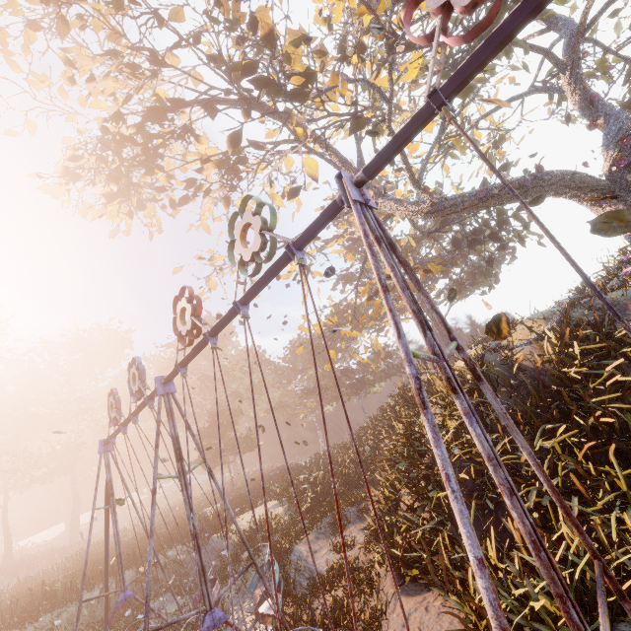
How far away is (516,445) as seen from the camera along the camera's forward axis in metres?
7.39

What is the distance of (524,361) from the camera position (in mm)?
8812

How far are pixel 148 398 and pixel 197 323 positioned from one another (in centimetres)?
326

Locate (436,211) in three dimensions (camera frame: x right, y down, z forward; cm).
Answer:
(527, -454, 1377)

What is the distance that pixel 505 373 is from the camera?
320 inches

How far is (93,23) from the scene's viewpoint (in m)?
11.8

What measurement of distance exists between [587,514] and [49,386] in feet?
230

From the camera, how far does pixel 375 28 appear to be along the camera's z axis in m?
4.84

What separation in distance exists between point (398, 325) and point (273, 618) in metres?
9.20

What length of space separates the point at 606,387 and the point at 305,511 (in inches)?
559

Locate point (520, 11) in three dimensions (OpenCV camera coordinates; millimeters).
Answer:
(1455, -2163, 2244)

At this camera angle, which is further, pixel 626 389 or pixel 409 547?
pixel 409 547

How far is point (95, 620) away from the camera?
525 inches

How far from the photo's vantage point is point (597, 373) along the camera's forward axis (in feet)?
24.4

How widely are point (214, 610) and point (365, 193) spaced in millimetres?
7347

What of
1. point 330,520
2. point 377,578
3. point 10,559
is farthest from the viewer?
point 10,559

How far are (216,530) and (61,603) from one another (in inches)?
294

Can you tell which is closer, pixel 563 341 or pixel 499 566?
pixel 499 566

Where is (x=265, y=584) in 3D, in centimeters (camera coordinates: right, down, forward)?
(-101, 544, 638)

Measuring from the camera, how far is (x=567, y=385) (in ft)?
25.4

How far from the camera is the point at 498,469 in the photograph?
7.77 ft

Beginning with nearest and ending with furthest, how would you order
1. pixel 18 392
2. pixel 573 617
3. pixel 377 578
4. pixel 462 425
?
pixel 573 617
pixel 377 578
pixel 462 425
pixel 18 392

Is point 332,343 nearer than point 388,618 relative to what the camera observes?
No
